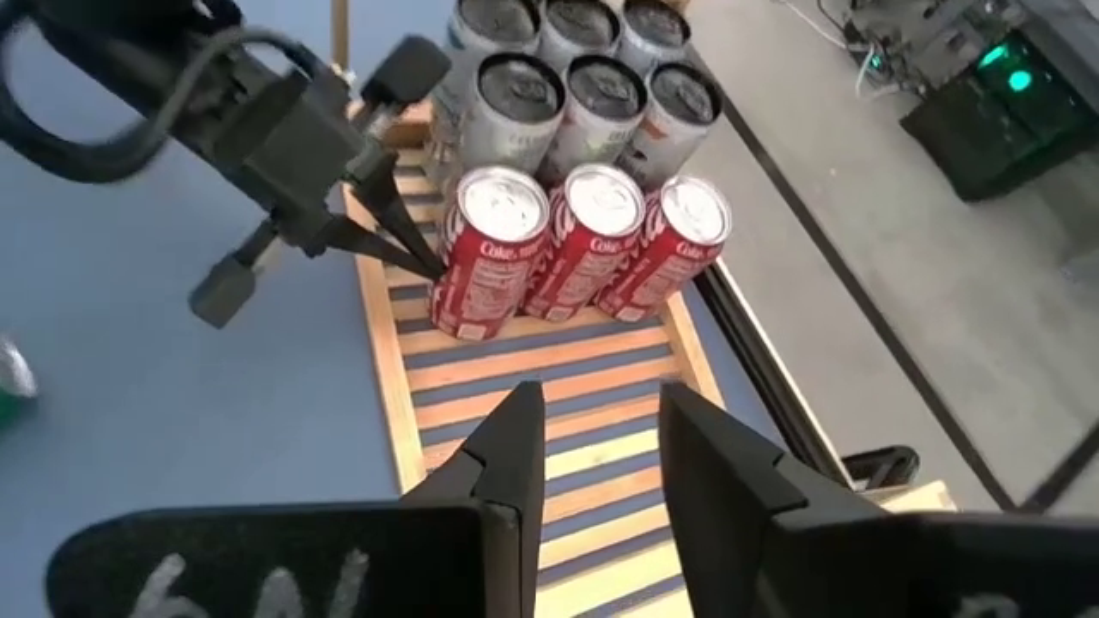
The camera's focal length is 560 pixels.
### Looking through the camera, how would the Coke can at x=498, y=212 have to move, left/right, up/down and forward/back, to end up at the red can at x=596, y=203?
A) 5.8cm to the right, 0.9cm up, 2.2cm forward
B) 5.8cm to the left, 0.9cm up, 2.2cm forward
A)

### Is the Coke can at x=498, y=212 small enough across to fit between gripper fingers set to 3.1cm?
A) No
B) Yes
A)

